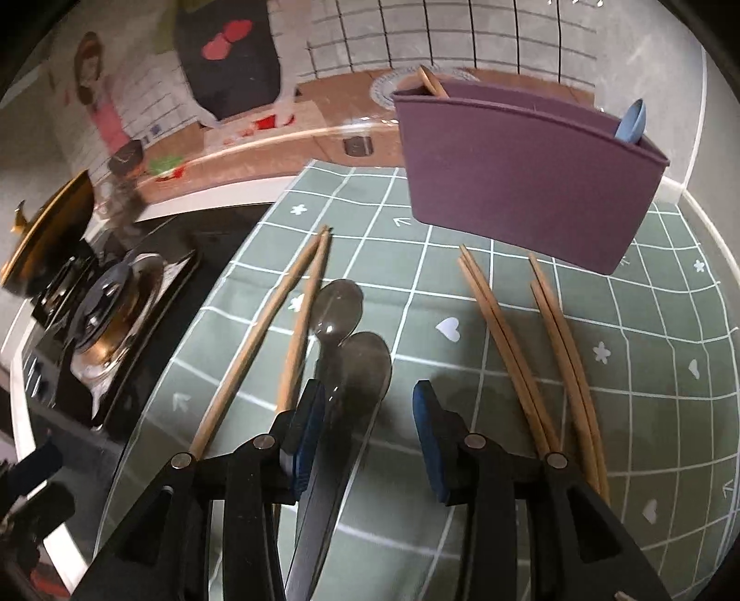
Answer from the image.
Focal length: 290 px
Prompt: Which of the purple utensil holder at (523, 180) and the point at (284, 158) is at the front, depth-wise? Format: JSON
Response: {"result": "purple utensil holder at (523, 180)"}

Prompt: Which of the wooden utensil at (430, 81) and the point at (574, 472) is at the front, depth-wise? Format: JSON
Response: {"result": "point at (574, 472)"}

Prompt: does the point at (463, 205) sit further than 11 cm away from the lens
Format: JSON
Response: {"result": true}

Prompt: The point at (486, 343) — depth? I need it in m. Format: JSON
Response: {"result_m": 0.147}

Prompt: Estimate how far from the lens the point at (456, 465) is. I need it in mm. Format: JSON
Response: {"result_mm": 70}

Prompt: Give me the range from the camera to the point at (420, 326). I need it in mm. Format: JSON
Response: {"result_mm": 161}

